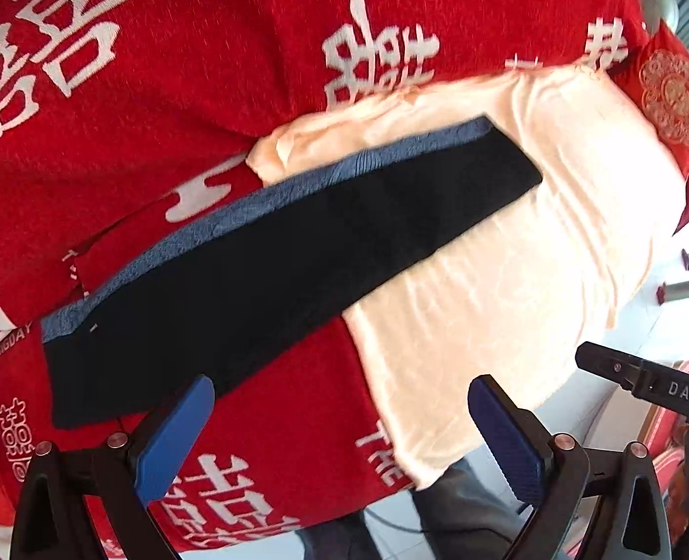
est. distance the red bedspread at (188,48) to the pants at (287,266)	27.0 centimetres.
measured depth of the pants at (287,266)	33.3 centimetres.
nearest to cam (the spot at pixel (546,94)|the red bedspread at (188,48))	The red bedspread at (188,48).
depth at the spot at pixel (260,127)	34.6 centimetres.
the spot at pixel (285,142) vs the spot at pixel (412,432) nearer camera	The spot at pixel (412,432).
